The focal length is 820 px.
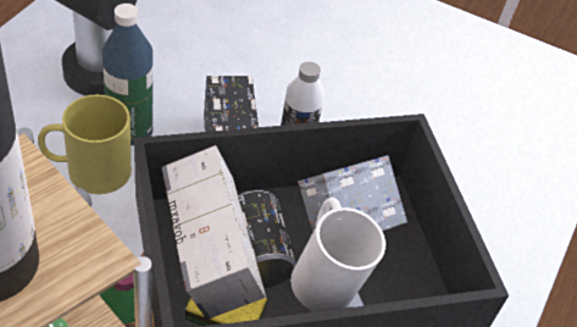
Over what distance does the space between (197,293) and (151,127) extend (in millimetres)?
369

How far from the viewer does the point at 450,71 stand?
1.40 m

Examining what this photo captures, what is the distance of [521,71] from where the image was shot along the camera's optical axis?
1.42 metres

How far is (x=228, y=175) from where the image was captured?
3.497ft

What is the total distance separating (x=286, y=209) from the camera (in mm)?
1153

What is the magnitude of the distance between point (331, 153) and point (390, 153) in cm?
9.2

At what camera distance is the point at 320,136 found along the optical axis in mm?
1114

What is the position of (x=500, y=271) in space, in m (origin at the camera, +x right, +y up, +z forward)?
(0.289, -0.148, 1.131)

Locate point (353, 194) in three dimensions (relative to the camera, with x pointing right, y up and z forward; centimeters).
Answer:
(8.0, -3.8, 101.6)

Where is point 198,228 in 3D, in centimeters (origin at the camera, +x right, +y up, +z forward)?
(-10.7, -7.7, 96.4)

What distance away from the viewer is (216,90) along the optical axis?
1.18 metres

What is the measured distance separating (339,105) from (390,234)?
0.26 metres

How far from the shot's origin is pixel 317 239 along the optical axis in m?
0.89

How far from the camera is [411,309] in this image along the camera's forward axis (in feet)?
3.05

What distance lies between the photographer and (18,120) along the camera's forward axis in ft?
3.96
